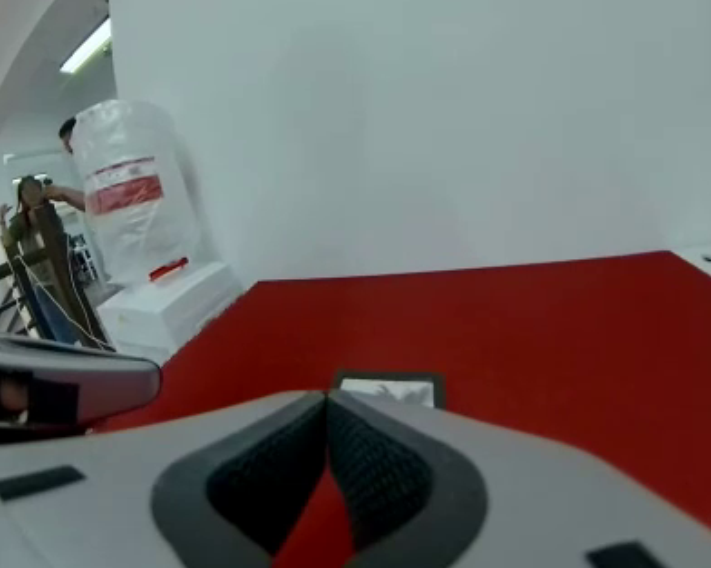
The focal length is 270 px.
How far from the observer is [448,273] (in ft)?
2.15

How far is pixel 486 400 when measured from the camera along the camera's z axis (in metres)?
0.33

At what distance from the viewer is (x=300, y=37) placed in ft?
1.61

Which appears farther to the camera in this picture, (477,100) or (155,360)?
(155,360)

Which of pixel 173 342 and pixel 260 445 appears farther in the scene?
pixel 173 342

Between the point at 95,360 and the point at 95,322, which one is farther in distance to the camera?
the point at 95,322

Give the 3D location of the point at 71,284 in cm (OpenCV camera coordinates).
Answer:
(-200.7, 5.2, 136.3)

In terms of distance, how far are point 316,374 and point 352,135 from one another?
0.51 meters

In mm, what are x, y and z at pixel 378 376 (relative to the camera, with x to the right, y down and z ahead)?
(33, 130, 382)

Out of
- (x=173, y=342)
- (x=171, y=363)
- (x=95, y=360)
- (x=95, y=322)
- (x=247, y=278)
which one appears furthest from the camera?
(x=95, y=322)

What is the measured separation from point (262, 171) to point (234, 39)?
1.229 ft

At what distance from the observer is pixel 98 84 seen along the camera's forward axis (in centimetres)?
201.7

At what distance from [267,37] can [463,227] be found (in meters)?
0.67

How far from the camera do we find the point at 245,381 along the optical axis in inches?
16.17

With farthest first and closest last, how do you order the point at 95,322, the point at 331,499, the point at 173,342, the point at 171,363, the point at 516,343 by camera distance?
1. the point at 95,322
2. the point at 173,342
3. the point at 171,363
4. the point at 516,343
5. the point at 331,499

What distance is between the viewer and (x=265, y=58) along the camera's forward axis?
52.4 centimetres

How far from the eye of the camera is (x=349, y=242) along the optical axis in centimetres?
69.0

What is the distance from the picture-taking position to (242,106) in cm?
58.5

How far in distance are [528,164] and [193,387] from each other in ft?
2.61

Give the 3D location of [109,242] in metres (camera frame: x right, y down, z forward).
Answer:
(-0.568, -0.087, 0.485)

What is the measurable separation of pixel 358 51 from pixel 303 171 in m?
0.31

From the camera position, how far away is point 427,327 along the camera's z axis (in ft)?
1.58

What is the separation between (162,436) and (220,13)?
0.92m
